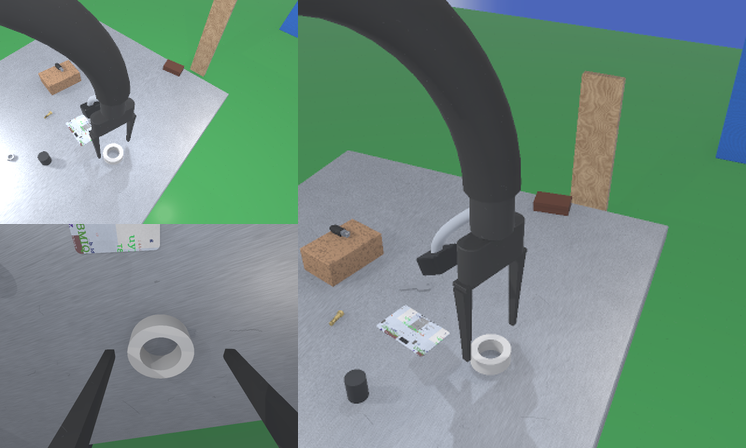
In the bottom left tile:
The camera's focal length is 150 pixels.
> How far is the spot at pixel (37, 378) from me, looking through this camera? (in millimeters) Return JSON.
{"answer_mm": 160}
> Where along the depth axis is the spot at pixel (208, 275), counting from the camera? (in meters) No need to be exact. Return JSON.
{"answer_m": 0.10}
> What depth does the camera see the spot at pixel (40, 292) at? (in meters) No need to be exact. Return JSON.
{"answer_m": 0.11}
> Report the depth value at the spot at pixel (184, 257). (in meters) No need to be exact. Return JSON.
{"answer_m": 0.10}
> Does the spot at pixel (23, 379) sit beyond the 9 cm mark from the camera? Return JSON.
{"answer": true}
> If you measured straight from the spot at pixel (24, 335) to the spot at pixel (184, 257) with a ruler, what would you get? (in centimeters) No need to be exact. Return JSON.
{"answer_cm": 15}
